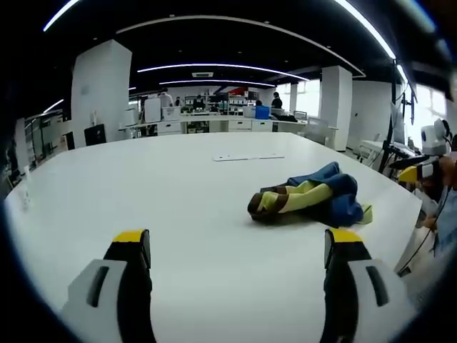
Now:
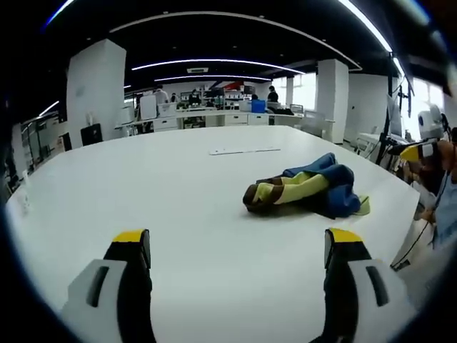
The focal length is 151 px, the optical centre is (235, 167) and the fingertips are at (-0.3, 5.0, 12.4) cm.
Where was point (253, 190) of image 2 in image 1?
[258, 199]
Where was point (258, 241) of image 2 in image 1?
[262, 250]
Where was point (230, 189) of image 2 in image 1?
[235, 196]
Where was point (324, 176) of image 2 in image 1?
[328, 185]
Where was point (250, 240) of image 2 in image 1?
[254, 248]
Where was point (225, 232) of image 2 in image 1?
[229, 240]
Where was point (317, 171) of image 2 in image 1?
[321, 180]
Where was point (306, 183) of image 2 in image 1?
[311, 192]
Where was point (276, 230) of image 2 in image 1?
[280, 239]
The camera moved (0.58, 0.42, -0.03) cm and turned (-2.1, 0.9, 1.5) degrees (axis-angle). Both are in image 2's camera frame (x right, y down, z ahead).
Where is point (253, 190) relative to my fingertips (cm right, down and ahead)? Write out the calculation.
In image 1: (258, 199)
Lens distortion: small
Corrected for the turn = (258, 199) rotated by (2.1, -0.9, -1.5) degrees = (256, 193)
Parallax in x = 256 − 253 = 3 px, too small to triangulate
Estimated depth ≈ 26.3 cm
Right of the camera = (x − centre x) × depth / focal length = (253 − 235) × 26.3 / 151 = 3.1 cm
Down from the camera = (y − centre y) × depth / focal length = (190 − 167) × 26.3 / 151 = 4.0 cm
Offset = (right, down, depth) − fingertips = (3.1, 4.0, 26.3) − (-0.3, 5.0, 12.4) = (3.4, -1.0, 13.9) cm
Is that point where the fingertips would close? no
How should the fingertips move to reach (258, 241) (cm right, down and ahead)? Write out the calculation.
In image 1: (262, 250)
Lens distortion: too large to triangulate
Estimated depth ≈ 21.0 cm
Right of the camera ≈ 3.5 cm
Down from the camera ≈ 11.4 cm
Offset = (right, down, depth) − fingertips = (3.5, 11.4, 21.0) − (-0.3, 5.0, 12.4) = (3.8, 6.4, 8.6) cm
Is that point where the fingertips would close? no
